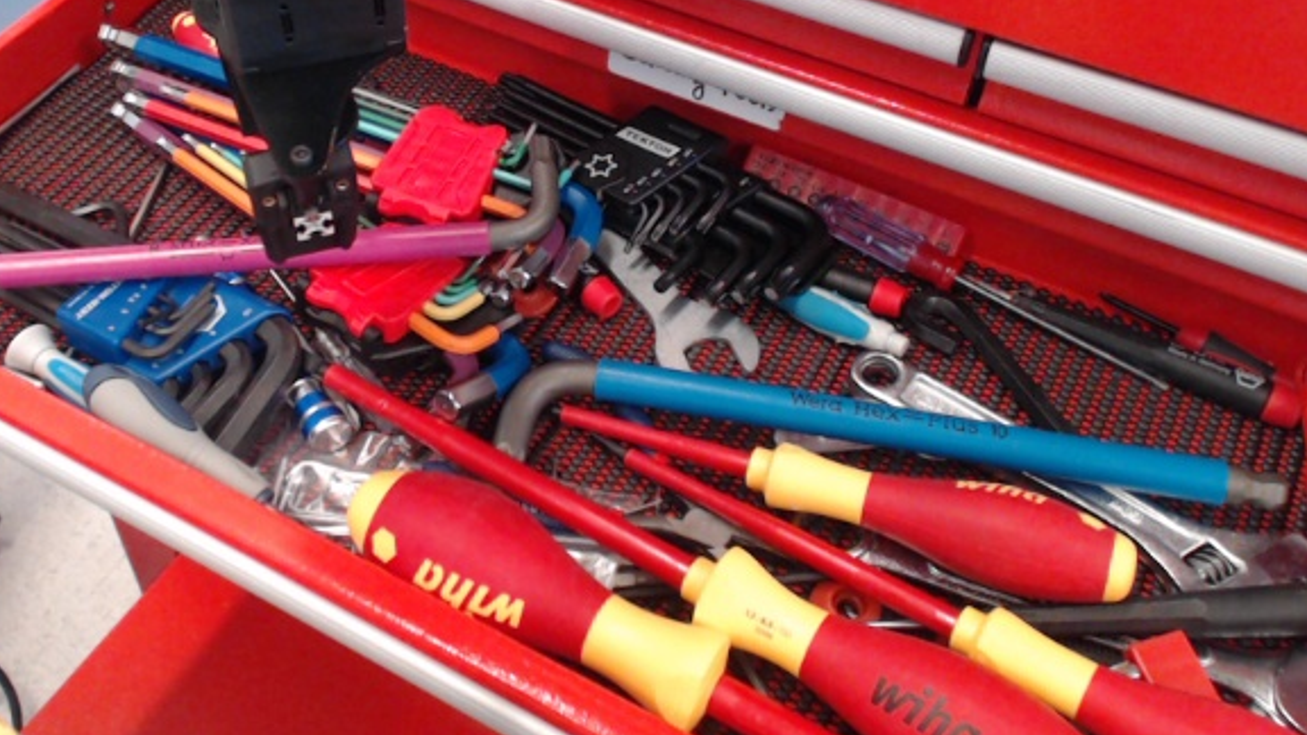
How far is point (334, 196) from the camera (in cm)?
36.8
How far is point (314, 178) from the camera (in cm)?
34.2
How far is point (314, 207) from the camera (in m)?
0.357
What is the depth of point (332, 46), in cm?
36.0
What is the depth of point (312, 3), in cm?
34.6
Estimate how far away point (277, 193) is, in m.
0.359
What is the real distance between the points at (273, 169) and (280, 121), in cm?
1.5
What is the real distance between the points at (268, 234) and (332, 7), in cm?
6.5
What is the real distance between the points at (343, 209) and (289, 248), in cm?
3.1
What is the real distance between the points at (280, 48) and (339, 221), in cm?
5.9
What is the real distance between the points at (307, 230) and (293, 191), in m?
0.011
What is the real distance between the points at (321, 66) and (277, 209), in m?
0.039
